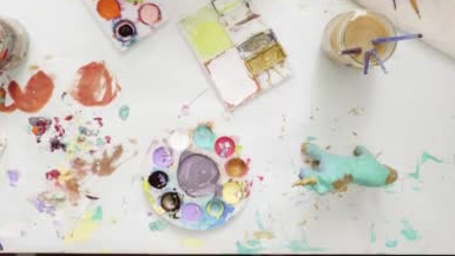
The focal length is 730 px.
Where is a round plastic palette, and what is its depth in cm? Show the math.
Pixel: (196, 178)
Opposite edges: (144, 164), (249, 192)
Size in the image = √((249 - 144)² + (192 - 164)²) = 109 px
True size ≈ 15.4 cm
Depth = focal length · true size / size in the image = 730 · 15.4 / 109 = 103.1 cm
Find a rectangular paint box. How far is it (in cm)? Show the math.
Pixel: (235, 47)
Opposite edges: (209, 4), (262, 91)
Size in the image = √((262 - 209)² + (91 - 4)²) = 102 px
True size ≈ 14.6 cm
Depth = focal length · true size / size in the image = 730 · 14.6 / 102 = 104.5 cm
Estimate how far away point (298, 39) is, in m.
1.043
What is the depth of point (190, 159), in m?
1.029
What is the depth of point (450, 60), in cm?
103.6
